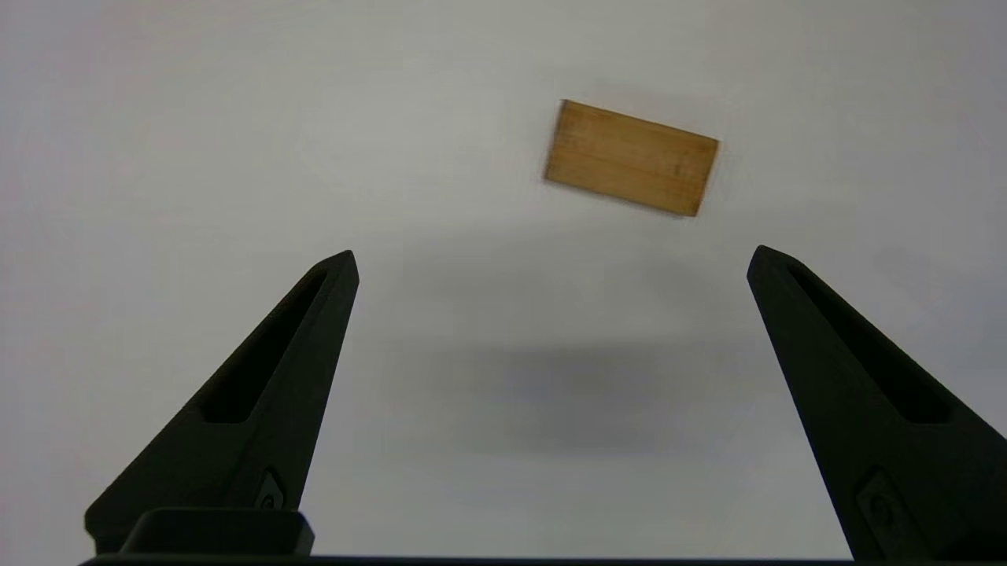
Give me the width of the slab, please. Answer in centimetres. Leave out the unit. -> 3
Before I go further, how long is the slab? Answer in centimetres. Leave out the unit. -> 7
